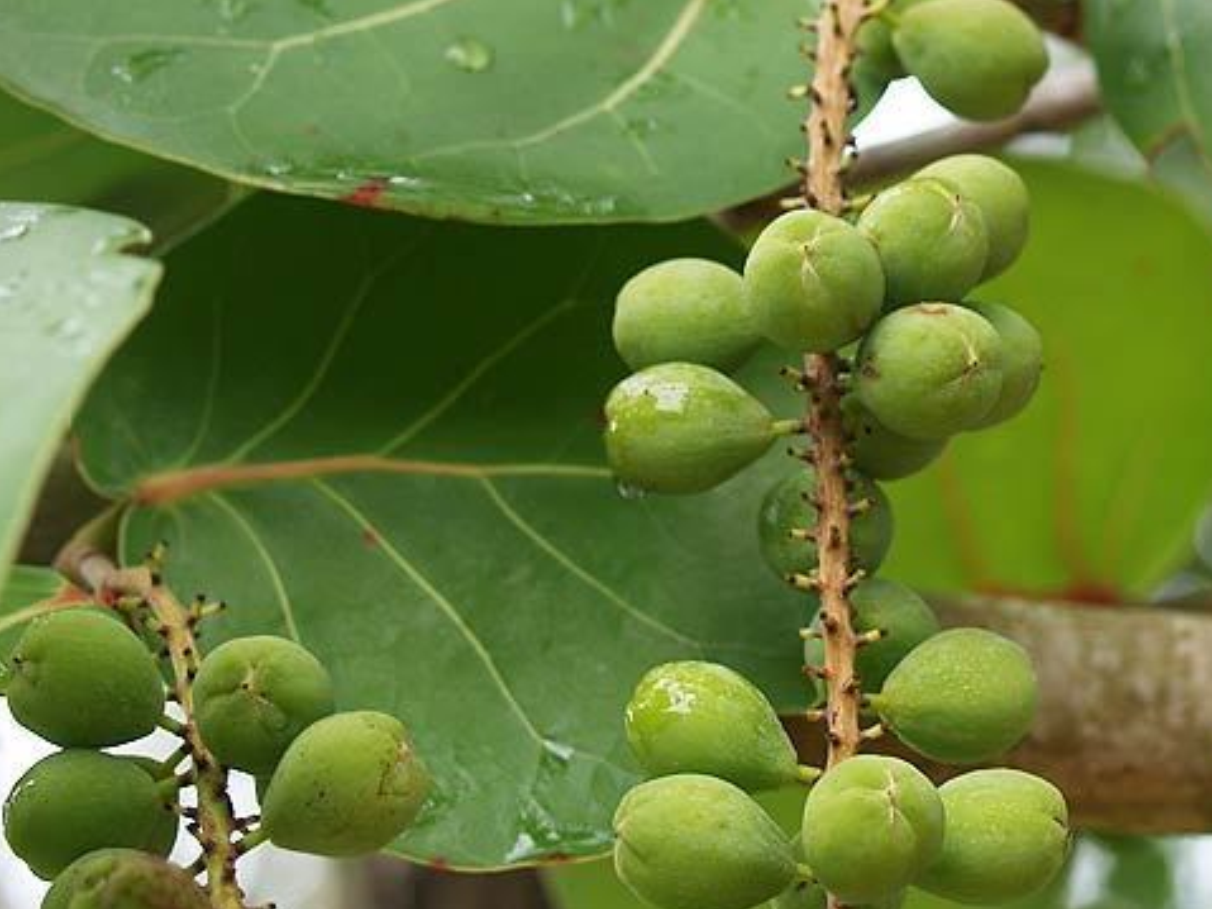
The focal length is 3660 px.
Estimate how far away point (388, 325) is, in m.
0.468
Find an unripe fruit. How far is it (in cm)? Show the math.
Pixel: (699, 846)
Opposite edges: (613, 821), (795, 874)
Span in pixels = sqrt((795 - 613)**2 + (874 - 821)**2) = 190 px
Actual span ~ 1.8 cm
Distance from the camera = focal length * actual span / span in pixels = 3660 * 1.8 / 190 = 34.7 cm
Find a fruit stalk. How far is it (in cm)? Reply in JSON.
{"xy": [831, 449], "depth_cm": 39.2}
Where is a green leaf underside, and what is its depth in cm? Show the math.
Pixel: (433, 500)
Opposite edges: (180, 246), (798, 702)
Span in pixels = sqrt((798 - 180)**2 + (702 - 246)**2) = 768 px
Actual span ~ 9.5 cm
Distance from the camera = focal length * actual span / span in pixels = 3660 * 9.5 / 768 = 45.3 cm
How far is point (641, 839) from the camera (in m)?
0.358
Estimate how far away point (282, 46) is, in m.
0.463
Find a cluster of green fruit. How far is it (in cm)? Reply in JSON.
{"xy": [140, 834], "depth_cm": 36.2}
